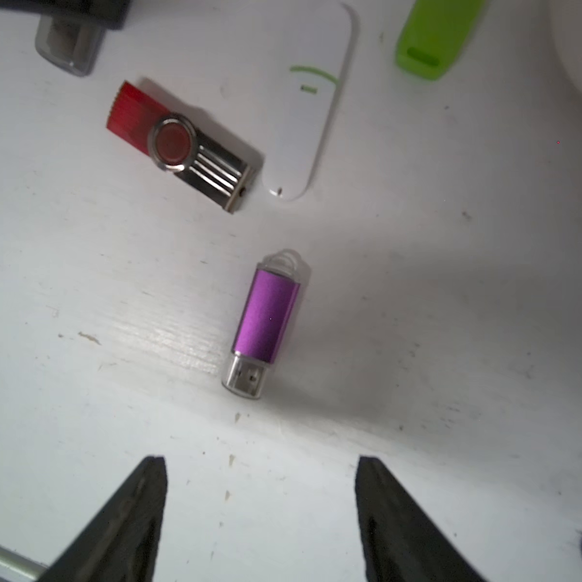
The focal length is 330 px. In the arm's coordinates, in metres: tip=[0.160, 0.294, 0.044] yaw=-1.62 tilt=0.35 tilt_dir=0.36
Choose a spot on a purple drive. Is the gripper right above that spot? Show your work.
Purple drive: pixel (267, 314)
Going straight down, the gripper lands at: (265, 411)
Offset right in the picture ≈ 0.001 m
Offset up in the picture ≈ 0.038 m
Picture right, in the arm's axes = (cos(yaw), sin(yaw)) = (cos(-1.62), sin(-1.62)) = (-0.049, -0.999)
Picture up, in the arm's axes = (-sin(yaw), cos(yaw)) = (0.999, -0.049)
Move = offset right × picture right + offset up × picture up = 0.001 × (-0.049, -0.999) + 0.038 × (0.999, -0.049) = (0.038, -0.003) m
Target = tip + move = (0.160, 0.294) + (0.038, -0.003) = (0.198, 0.291) m
Length of the move = √(0.038² + (-0.003)²) = 0.038 m
Lined up (within 0.02 m)? 0.038 ≥ 0.02, so no
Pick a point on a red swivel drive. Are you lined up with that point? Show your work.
Red swivel drive: pixel (177, 146)
Going straight down, the gripper lands at: (265, 411)
Offset right in the picture ≈ -0.031 m
Offset up in the picture ≈ 0.093 m
Picture right, in the arm's axes = (cos(yaw), sin(yaw)) = (cos(-1.62), sin(-1.62)) = (-0.049, -0.999)
Picture up, in the arm's axes = (-sin(yaw), cos(yaw)) = (0.999, -0.049)
Move = offset right × picture right + offset up × picture up = -0.031 × (-0.049, -0.999) + 0.093 × (0.999, -0.049) = (0.094, 0.026) m
Target = tip + move = (0.160, 0.294) + (0.094, 0.026) = (0.254, 0.320) m
Length of the move = √(0.094² + 0.026²) = 0.098 m
Lined up (within 0.02 m)? 0.098 ≥ 0.02, so no
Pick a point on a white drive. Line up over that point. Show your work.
White drive: pixel (310, 101)
Going straight down, the gripper lands at: (265, 411)
Offset right in the picture ≈ 0.015 m
Offset up in the picture ≈ 0.107 m
Picture right, in the arm's axes = (cos(yaw), sin(yaw)) = (cos(-1.62), sin(-1.62)) = (-0.049, -0.999)
Picture up, in the arm's axes = (-sin(yaw), cos(yaw)) = (0.999, -0.049)
Move = offset right × picture right + offset up × picture up = 0.015 × (-0.049, -0.999) + 0.107 × (0.999, -0.049) = (0.106, -0.020) m
Target = tip + move = (0.160, 0.294) + (0.106, -0.020) = (0.266, 0.274) m
Length of the move = √(0.106² + (-0.020)²) = 0.108 m
Lined up already (within 0.02 m)? 0.108 ≥ 0.02, so no
